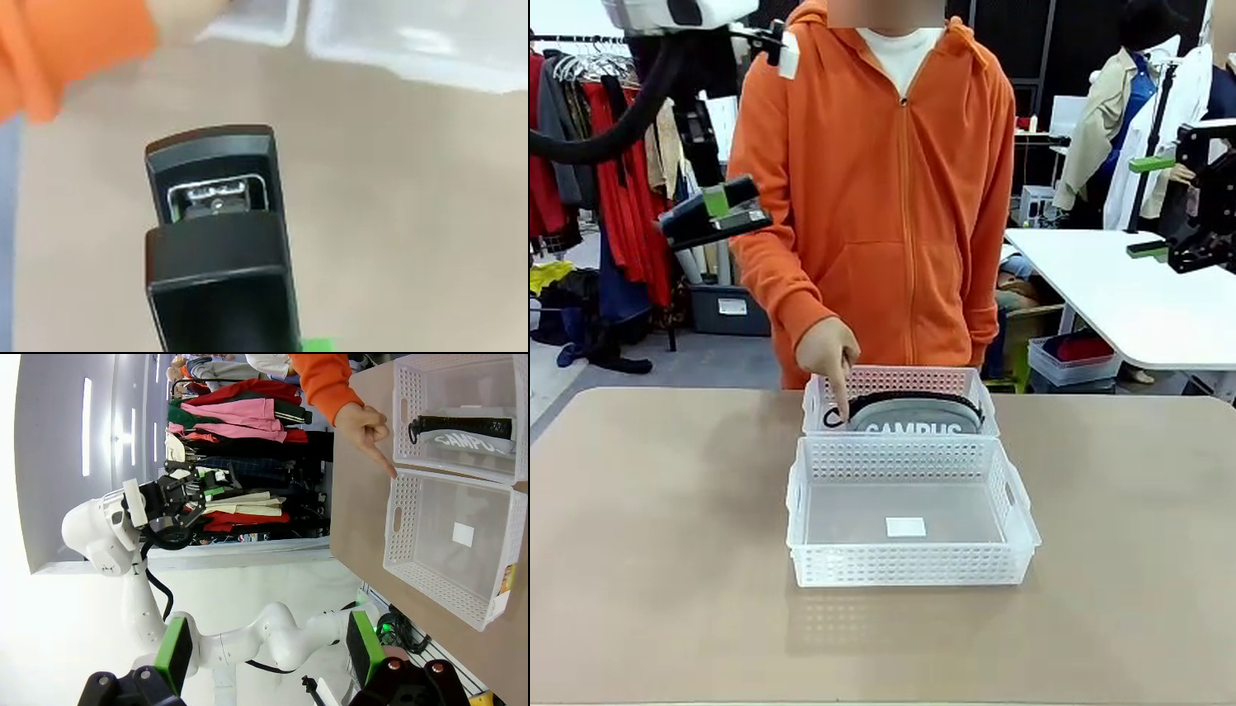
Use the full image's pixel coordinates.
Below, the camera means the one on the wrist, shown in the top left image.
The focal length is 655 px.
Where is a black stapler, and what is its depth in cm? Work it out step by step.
Pixel: (224, 315)
Edges: (163, 346), (299, 328)
Apparent size = √((299 − 163)² + (346 − 328)²) = 137 px
Actual size ≈ 2.6 cm
Depth = focal length × actual size / apparent size = 655 × 2.6 / 137 = 12.4 cm
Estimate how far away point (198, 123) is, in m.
0.561
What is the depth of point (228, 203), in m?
0.150
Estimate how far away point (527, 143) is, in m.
0.503
